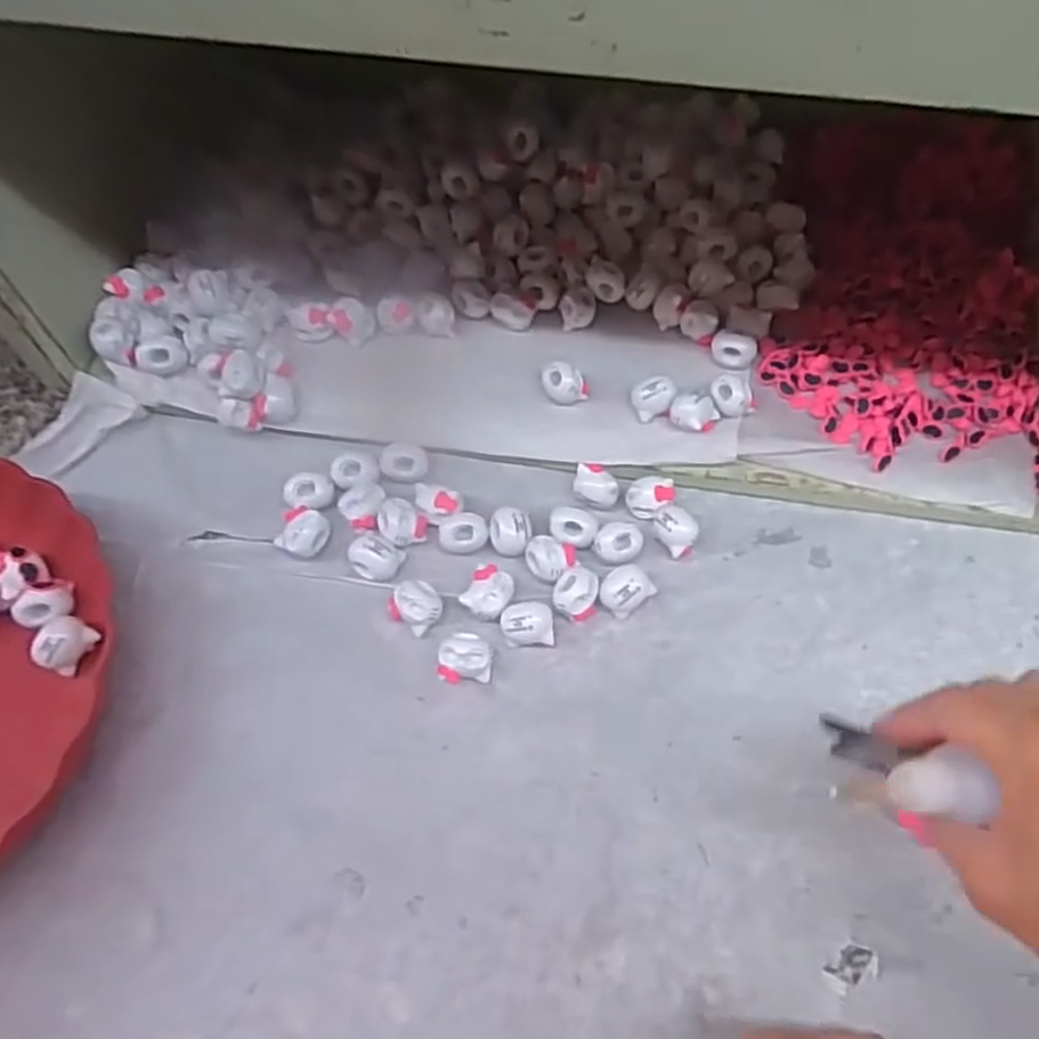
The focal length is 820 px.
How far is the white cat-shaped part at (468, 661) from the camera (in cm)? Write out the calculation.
Edge pixels: (437, 658), (493, 658)
Actual size ≈ 2.7 cm
Apparent size = 493 - 437 = 56 px
Depth = focal length · actual size / apparent size = 820 · 2.7 / 56 = 39.5 cm
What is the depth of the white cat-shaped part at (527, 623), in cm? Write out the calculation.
Edge pixels: (499, 623), (554, 623)
Actual size ≈ 2.7 cm
Apparent size = 554 - 499 = 55 px
Depth = focal length · actual size / apparent size = 820 · 2.7 / 55 = 40.3 cm
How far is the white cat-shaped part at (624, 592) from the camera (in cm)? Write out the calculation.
Edge pixels: (603, 607), (646, 572)
Actual size ≈ 2.8 cm
Apparent size = √((646 - 603)² + (607 - 572)²) = 55 px
Depth = focal length · actual size / apparent size = 820 · 2.8 / 55 = 41.7 cm
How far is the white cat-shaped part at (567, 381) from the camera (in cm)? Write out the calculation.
Edge pixels: (541, 383), (588, 384)
Actual size ≈ 2.7 cm
Apparent size = √((588 - 541)² + (384 - 383)²) = 47 px
Depth = focal length · actual size / apparent size = 820 · 2.7 / 47 = 47.1 cm
